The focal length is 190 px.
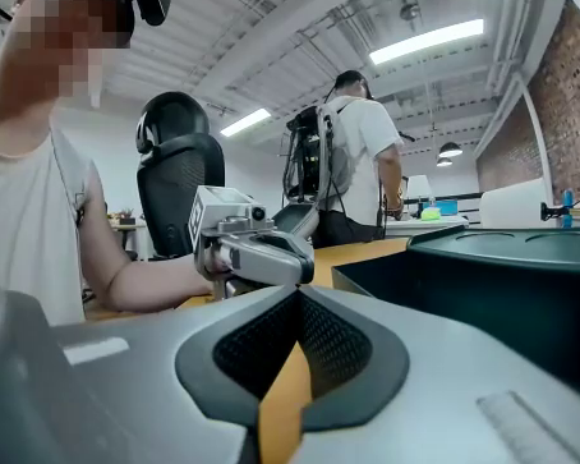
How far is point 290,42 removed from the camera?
1721mm

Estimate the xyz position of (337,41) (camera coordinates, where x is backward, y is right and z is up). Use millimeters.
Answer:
(-1647, 574, 2353)

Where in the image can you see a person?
[355, 171]

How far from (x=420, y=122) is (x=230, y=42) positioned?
379.9 cm

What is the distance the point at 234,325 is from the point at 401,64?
3392mm

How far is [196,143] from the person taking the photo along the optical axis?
1.511 ft

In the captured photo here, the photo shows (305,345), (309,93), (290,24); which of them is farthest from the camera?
(309,93)

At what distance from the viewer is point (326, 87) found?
264.6cm

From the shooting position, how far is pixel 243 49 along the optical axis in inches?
64.12

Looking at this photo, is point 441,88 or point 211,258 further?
point 441,88

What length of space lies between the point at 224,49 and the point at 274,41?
805 millimetres

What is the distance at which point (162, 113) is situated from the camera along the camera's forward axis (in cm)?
47.3

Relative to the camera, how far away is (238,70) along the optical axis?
193.2cm

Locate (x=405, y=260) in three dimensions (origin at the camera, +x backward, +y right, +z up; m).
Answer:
(-0.253, 0.164, -0.045)

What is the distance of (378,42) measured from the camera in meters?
1.55

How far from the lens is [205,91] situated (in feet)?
7.76

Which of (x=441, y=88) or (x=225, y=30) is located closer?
(x=225, y=30)

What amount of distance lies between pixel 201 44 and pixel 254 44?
2.601ft
